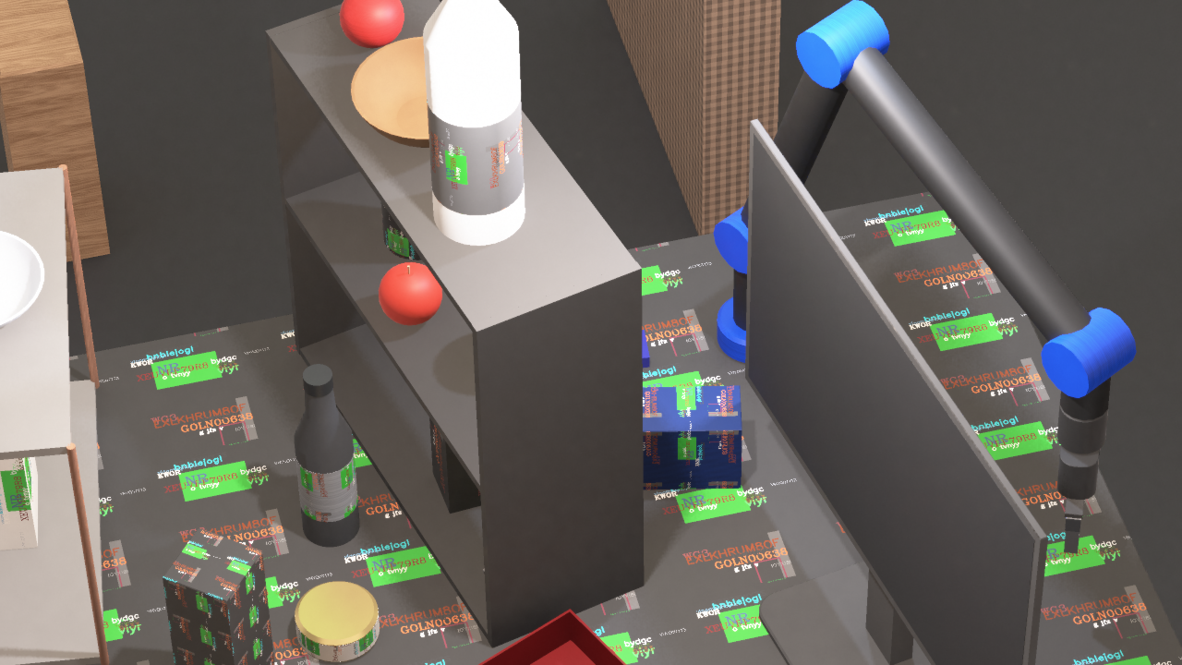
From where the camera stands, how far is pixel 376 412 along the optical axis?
4.353 meters

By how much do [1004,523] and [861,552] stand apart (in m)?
0.414

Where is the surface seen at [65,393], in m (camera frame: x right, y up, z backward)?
(-0.511, -0.060, -3.942)

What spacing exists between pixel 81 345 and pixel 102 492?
127.2 centimetres

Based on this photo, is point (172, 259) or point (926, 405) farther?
point (172, 259)

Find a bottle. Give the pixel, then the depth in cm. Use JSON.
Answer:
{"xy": [325, 465], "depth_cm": 414.2}

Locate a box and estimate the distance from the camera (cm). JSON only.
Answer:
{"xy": [692, 437], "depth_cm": 422.4}

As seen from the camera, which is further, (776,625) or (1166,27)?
(1166,27)

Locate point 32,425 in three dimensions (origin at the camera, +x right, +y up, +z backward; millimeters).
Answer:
(-538, -89, -3914)

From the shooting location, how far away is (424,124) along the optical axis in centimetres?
399.2

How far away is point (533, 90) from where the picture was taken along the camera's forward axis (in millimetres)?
5882

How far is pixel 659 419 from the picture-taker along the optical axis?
4228mm

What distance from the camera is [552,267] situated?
385.9 centimetres

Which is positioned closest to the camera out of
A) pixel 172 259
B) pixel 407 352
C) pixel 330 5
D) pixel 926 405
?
pixel 926 405

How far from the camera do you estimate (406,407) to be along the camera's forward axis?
4.357 meters

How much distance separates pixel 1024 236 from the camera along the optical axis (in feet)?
13.008

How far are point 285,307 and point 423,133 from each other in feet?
5.356

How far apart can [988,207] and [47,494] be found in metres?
1.053

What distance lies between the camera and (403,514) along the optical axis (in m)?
4.265
